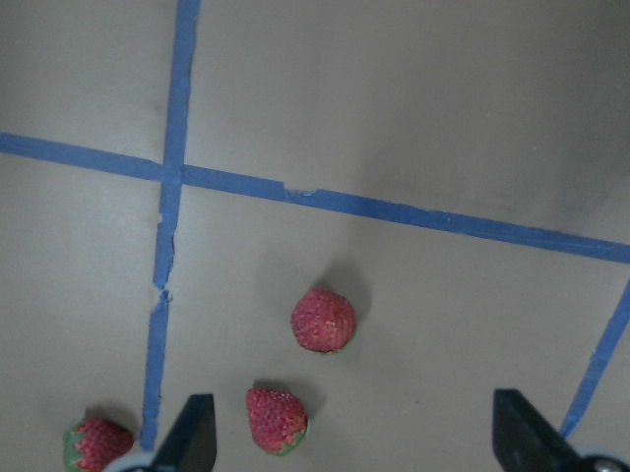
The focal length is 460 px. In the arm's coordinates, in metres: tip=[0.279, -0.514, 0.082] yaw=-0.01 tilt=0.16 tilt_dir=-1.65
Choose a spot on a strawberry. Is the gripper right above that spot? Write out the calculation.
Strawberry: at (279, 420)
Where the gripper would land: (344, 328)
Error right in the image ≈ -0.034 m
Error up in the image ≈ -0.055 m
Image right, in the arm's axes = (cos(yaw), sin(yaw)) = (cos(-0.01), sin(-0.01)) = (1.000, -0.010)
Image up, in the arm's axes = (-sin(yaw), cos(yaw)) = (0.010, 1.000)
Move = error right × image right + error up × image up = -0.034 × (1.000, -0.010) + (-0.055) × (0.010, 1.000) = (-0.035, -0.055) m
New position = tip + move = (0.279, -0.514) + (-0.035, -0.055) = (0.244, -0.569) m
Length of the move = √((-0.035)² + (-0.055)²) = 0.065 m
Lined up (within 0.02 m)? 0.065 ≥ 0.02, so no
